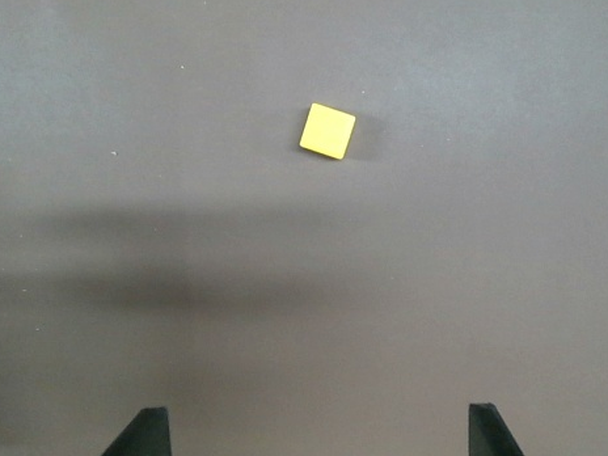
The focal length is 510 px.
**The yellow block: how far above or below the gripper axis, as the wrist camera sees it? Round it.**
Shift 12 cm up to line up.

**Estimate how much forward motion is left before the fingertips draw level with the yellow block. Round it.**
The yellow block: 43 cm.

